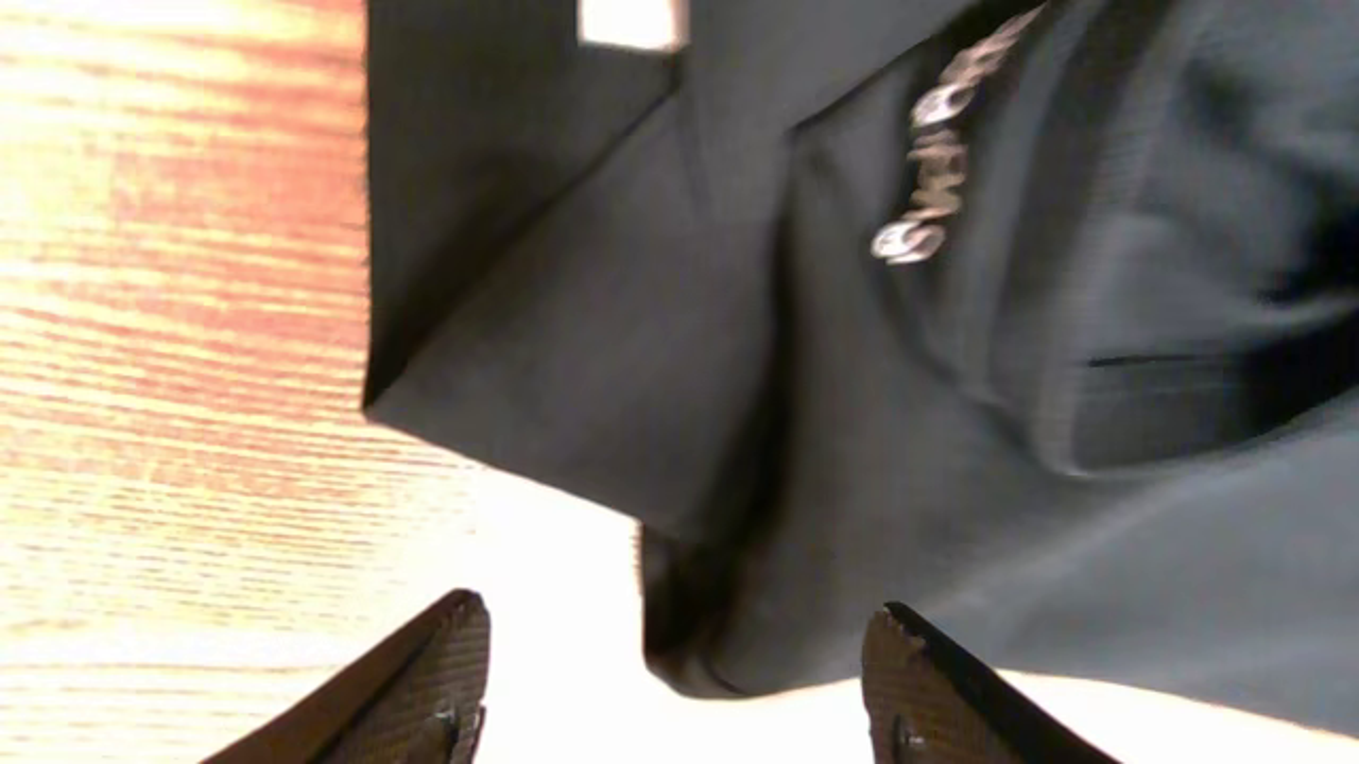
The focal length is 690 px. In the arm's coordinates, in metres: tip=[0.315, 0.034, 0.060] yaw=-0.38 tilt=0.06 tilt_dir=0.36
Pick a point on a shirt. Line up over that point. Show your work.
Shirt: at (852, 425)
Going straight down, the gripper lands at: (667, 413)
Offset right in the image ≈ 0.043 m
Offset up in the image ≈ -0.002 m
Image right, in the arm's axes = (cos(yaw), sin(yaw)) = (cos(-0.38), sin(-0.38)) = (0.929, -0.371)
Image up, in the arm's axes = (-sin(yaw), cos(yaw)) = (0.371, 0.929)
Move = offset right × image right + offset up × image up = 0.043 × (0.929, -0.371) + (-0.002) × (0.371, 0.929) = (0.039, -0.018) m
Target = tip + move = (0.315, 0.034) + (0.039, -0.018) = (0.354, 0.016) m
Distance to move = √(0.039² + (-0.018)²) = 0.043 m
Lined up before the move (within 0.02 m)? 0.043 ≥ 0.02, so no
